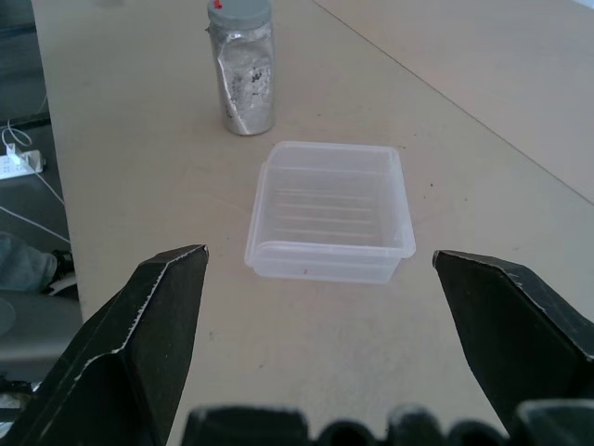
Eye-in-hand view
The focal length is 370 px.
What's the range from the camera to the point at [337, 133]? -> Approximately 36 cm.
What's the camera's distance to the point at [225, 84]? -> Approximately 32 cm.
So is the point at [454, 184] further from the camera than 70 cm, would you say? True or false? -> False.
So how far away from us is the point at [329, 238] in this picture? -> Approximately 28 cm.
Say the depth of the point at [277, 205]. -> Approximately 30 cm.
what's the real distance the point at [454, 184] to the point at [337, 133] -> Approximately 12 cm.
